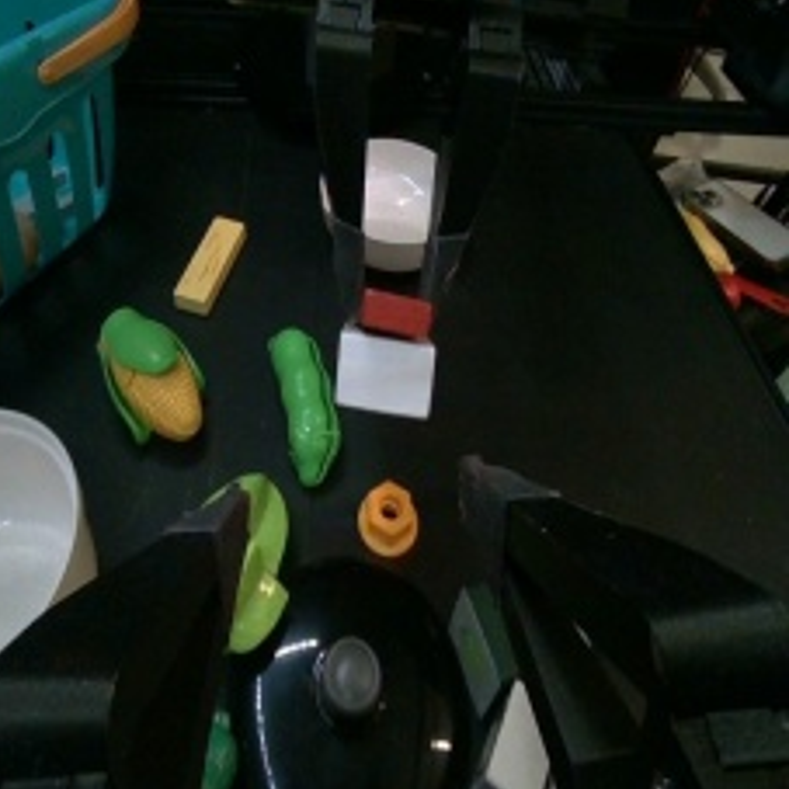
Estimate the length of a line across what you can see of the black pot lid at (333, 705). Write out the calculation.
True size ≈ 10.4 cm
Endpoints: (241, 705), (467, 705)
Size in the image = 467 - 241 = 226 px
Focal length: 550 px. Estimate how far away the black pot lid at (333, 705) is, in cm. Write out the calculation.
Distance from the camera = focal length * true size / size in the image = 550 * 10.4 / 226 = 25.3 cm
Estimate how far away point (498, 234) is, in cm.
46.1
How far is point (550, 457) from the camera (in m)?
0.345
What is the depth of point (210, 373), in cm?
36.3
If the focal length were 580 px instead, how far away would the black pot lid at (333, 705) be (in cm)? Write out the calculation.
Distance from the camera = focal length * true size / size in the image = 580 * 10.4 / 226 = 26.7 cm
